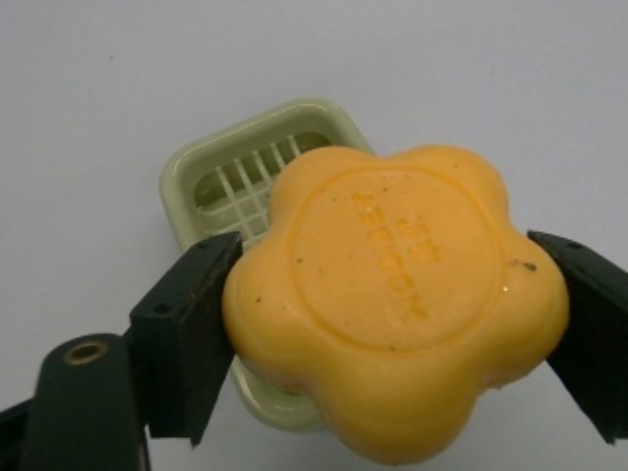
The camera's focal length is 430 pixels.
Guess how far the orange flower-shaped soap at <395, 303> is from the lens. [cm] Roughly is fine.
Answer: The camera sees the orange flower-shaped soap at <395, 303> at a depth of 6 centimetres.
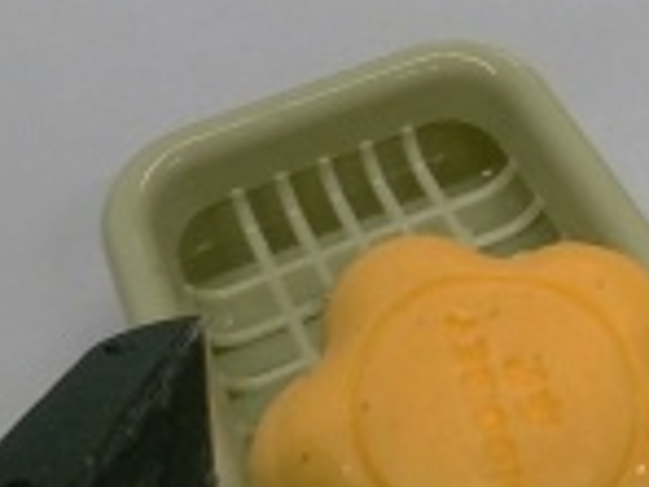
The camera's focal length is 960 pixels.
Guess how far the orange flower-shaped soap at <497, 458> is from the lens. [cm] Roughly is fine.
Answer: The camera sees the orange flower-shaped soap at <497, 458> at a depth of 12 centimetres.
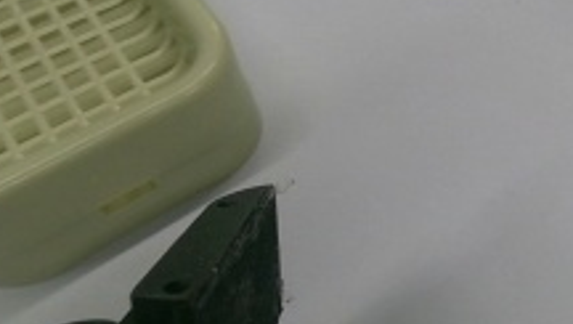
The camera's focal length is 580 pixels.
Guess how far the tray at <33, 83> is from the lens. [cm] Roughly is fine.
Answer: The camera sees the tray at <33, 83> at a depth of 17 centimetres.
